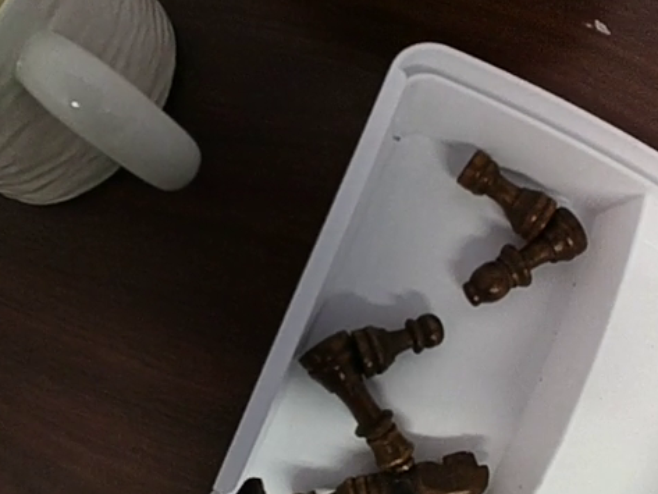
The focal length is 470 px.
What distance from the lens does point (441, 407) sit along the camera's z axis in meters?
0.144

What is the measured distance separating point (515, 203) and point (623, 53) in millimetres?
97

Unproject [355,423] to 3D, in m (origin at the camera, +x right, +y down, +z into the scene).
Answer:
(0.009, 0.057, 0.144)

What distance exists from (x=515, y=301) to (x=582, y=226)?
33 millimetres

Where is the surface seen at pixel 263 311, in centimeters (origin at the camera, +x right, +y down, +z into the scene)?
(-2.2, 2.1, 15.5)

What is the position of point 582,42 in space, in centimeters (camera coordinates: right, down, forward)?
(10.4, -8.4, 16.1)

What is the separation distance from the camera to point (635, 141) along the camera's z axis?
11.4cm

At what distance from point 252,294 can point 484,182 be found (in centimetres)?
8.4

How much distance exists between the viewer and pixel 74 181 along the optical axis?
14.8 centimetres

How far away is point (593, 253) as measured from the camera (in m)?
0.140

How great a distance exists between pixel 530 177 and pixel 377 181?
5.1 cm

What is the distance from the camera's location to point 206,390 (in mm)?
152

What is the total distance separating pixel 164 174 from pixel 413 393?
101 millimetres

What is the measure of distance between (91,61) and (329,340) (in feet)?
0.328

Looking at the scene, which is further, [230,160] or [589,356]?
[230,160]

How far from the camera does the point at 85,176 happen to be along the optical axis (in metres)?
0.149

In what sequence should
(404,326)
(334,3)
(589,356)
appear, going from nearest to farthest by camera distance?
(589,356) → (404,326) → (334,3)

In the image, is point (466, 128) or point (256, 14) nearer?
point (466, 128)

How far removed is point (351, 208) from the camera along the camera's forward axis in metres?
0.115

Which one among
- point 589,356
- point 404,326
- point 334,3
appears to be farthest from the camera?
point 334,3

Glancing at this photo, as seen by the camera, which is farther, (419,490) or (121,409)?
(121,409)

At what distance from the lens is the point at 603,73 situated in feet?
0.521

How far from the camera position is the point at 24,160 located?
4.83 inches
